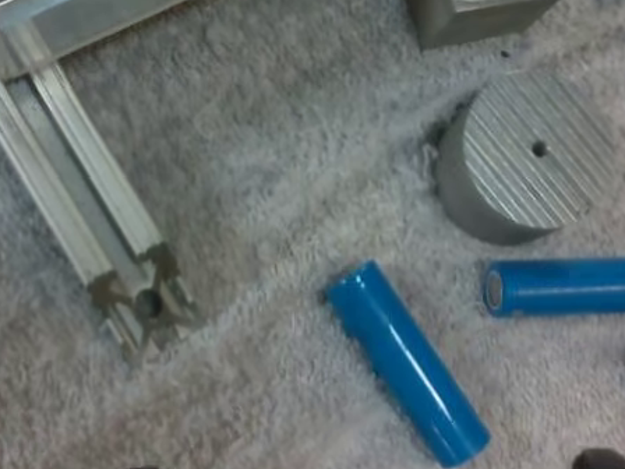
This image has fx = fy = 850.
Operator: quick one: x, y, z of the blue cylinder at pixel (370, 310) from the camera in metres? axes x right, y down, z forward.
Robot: 0.010, 0.015, 0.251
